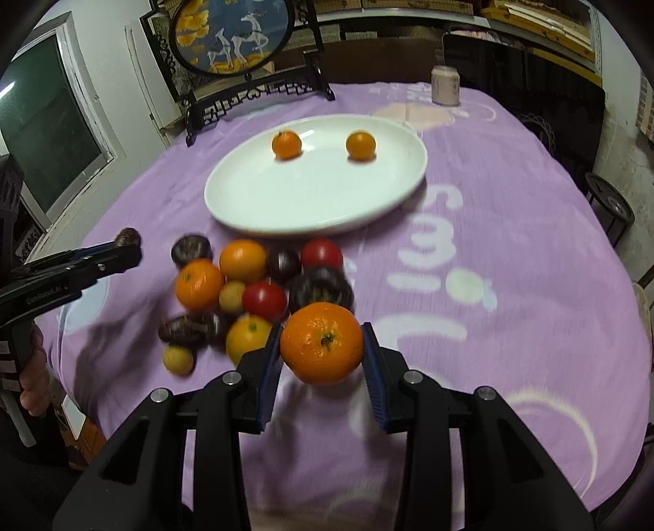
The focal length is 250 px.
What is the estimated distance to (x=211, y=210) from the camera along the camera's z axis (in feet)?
0.73

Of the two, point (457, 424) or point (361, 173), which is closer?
point (457, 424)

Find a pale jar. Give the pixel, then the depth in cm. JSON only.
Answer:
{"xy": [446, 85], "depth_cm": 37.6}

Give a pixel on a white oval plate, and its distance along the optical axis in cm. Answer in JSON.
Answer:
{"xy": [315, 204], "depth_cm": 24.5}

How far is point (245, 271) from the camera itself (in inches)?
7.34

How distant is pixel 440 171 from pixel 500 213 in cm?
8.9

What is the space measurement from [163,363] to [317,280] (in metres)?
0.13

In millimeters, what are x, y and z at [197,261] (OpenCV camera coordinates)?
(-106, -4, 192)

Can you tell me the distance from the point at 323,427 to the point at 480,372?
0.339 feet

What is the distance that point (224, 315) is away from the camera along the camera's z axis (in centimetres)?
16.8

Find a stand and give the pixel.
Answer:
(245, 53)

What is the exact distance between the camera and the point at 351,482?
10.0 cm

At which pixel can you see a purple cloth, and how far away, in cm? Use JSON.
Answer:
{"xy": [491, 245], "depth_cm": 18.1}

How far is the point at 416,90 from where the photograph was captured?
0.50 meters

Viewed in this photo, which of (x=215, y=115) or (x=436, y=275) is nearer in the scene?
(x=436, y=275)

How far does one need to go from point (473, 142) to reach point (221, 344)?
0.40 metres

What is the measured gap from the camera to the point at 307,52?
0.45 meters

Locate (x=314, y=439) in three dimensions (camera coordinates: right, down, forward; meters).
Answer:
(-0.005, 0.101, 0.122)

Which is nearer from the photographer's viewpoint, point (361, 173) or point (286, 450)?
point (286, 450)

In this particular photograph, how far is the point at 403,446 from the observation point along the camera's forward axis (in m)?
0.11

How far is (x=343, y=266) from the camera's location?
0.18 m
